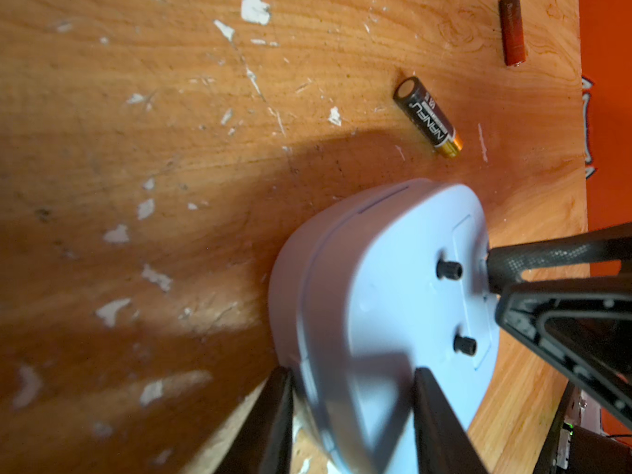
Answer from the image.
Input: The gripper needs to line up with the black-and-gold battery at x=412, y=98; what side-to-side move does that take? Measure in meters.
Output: 0.024 m to the right.
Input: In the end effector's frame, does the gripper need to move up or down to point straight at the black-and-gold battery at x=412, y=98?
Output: Up.
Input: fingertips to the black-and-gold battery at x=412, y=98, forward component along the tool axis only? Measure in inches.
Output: About 3.5 in.
